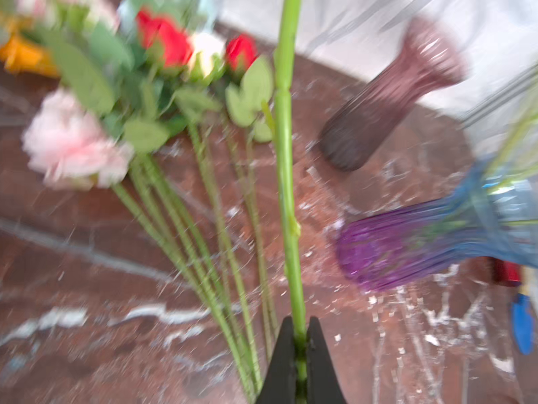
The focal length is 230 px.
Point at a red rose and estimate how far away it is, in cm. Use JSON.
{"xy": [242, 55], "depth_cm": 36.1}
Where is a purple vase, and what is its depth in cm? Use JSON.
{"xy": [426, 68], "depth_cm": 25.8}
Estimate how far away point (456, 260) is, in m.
0.236
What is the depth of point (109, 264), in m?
0.235
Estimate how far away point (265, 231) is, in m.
0.322
